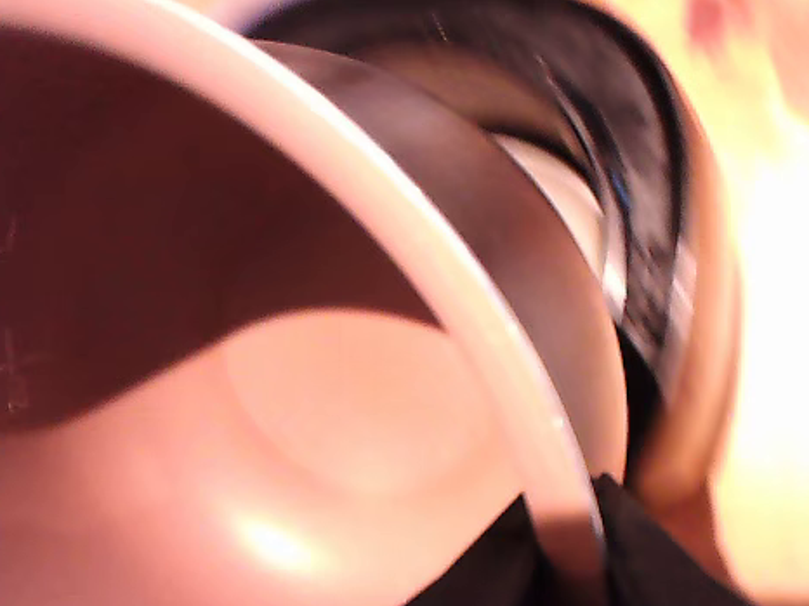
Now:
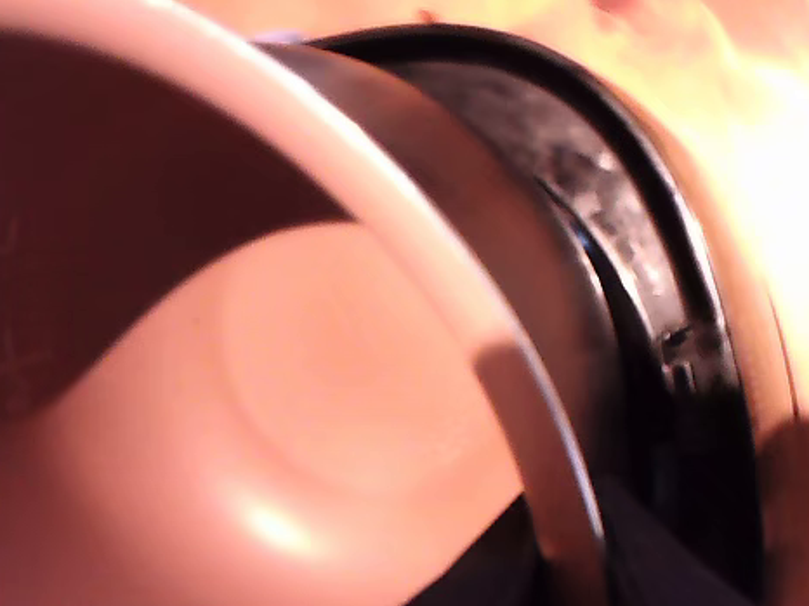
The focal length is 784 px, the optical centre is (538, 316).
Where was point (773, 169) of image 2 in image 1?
[774, 202]
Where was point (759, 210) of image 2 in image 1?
[752, 230]
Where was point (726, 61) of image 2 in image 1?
[770, 109]
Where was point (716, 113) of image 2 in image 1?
[747, 145]
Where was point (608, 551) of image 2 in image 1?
on the gripper
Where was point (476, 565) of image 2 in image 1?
on the gripper
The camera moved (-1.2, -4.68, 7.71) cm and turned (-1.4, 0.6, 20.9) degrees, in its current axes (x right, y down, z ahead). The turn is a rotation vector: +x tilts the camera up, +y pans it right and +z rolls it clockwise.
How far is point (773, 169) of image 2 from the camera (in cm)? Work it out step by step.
Same point in image 1: (774, 202)
Lens distortion: small
With the camera's turn undone = (774, 202) rotated by (1.4, -0.6, -20.9) degrees = (707, 108)
Parallax in x = 707 − 773 = -66 px
Pixels from centre = 707 − 538 = 169 px
Depth = (focal length × move right − pixels from centre × move ahead) / parallax = (784 × (-1.2) − 169 × 7.71) / (-66) = (-940.8 − 1302.99) / (-66) = -2243.79 / (-66) = 34.0 cm
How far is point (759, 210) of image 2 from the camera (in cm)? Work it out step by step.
Same point in image 1: (752, 230)
Lens distortion: small
With the camera's turn undone = (752, 230) rotated by (1.4, -0.6, -20.9) degrees = (696, 142)
Parallax in y = 142 − 210 = -68 px
Pixels from centre = 142 − 316 = -174 px
Depth = (focal length × move down − pixels from centre × move ahead) / parallax = (784 × (-4.68) − (-174) × 7.71) / (-68) = (-3669.12 − (-1341.54)) / (-68) = -2327.58 / (-68) = 34.2 cm
